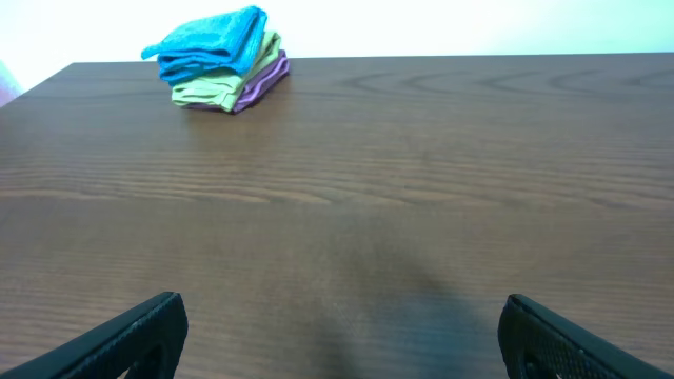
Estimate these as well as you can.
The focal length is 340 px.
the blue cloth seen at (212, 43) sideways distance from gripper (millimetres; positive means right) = -153
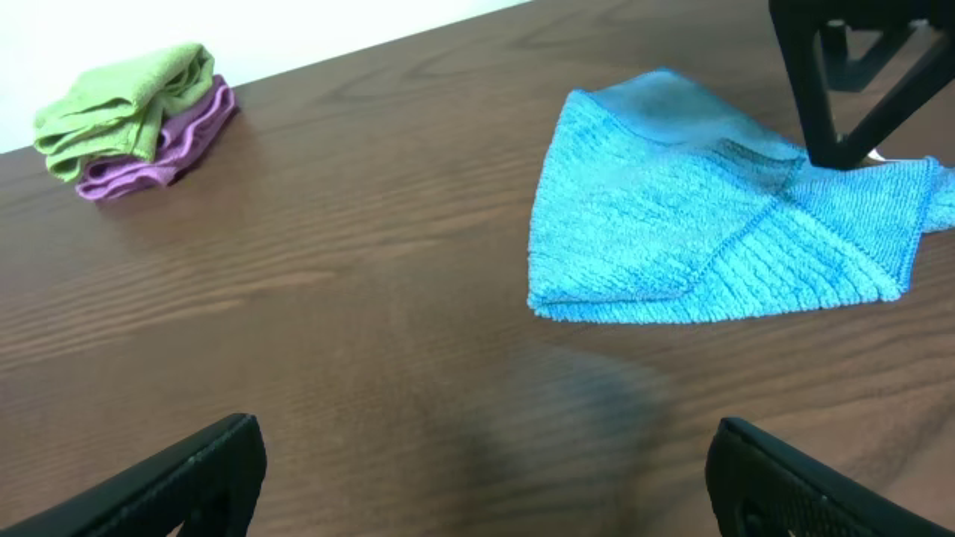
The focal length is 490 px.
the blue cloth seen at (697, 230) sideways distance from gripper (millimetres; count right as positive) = 126
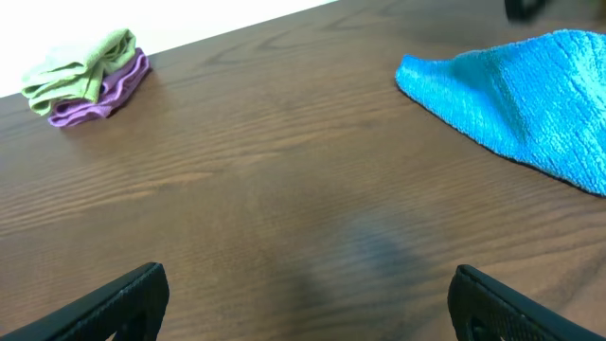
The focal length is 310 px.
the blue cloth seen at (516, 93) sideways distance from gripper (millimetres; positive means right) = 180
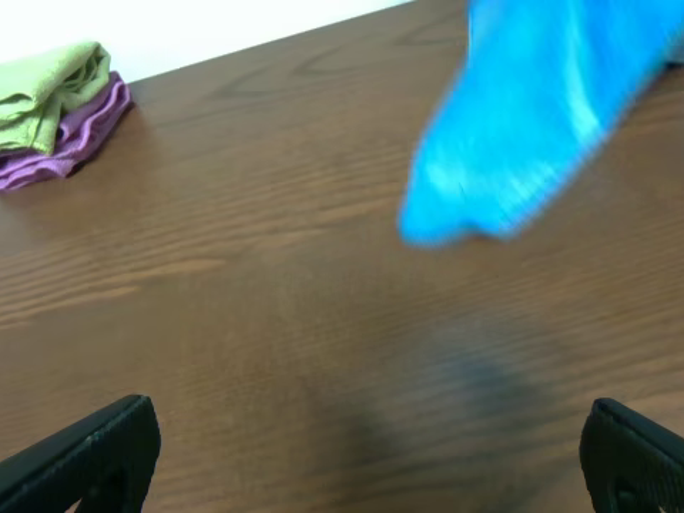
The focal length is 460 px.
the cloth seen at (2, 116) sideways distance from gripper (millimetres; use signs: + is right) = -291
